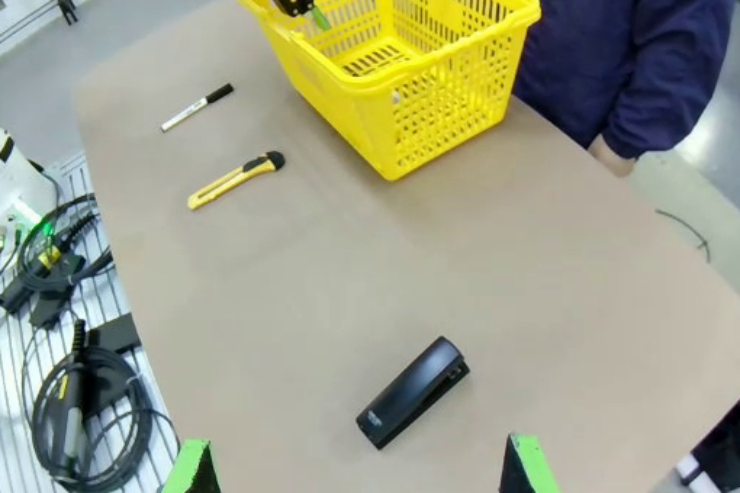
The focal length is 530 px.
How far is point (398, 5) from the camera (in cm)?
73.7
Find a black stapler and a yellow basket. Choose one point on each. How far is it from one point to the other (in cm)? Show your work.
Black stapler: pixel (437, 370), depth ~ 45.9 cm
Yellow basket: pixel (412, 68), depth ~ 47.5 cm
Difference in the image plane ~ 28.4 cm
Depth difference = 47.5 - 45.9 = 1.6 cm
Total distance = sqrt(difference in the image plane**2 + depth difference**2) = sqrt(28.4**2 + 1.6**2) = 28.4 cm
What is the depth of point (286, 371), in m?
0.54
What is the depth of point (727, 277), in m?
1.43
